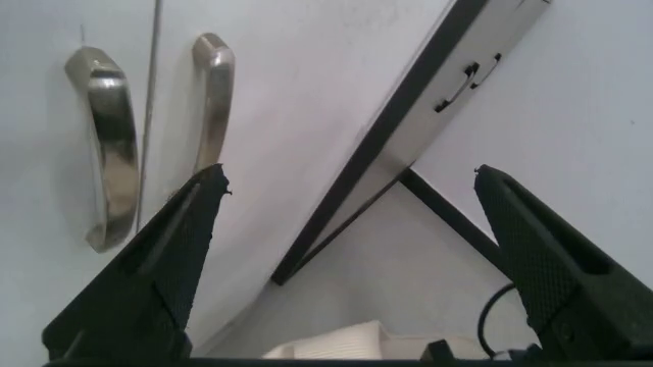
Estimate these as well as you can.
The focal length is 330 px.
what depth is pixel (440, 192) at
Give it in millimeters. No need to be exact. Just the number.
1449
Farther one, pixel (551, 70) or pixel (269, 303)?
pixel (551, 70)
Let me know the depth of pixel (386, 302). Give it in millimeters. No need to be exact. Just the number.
1032
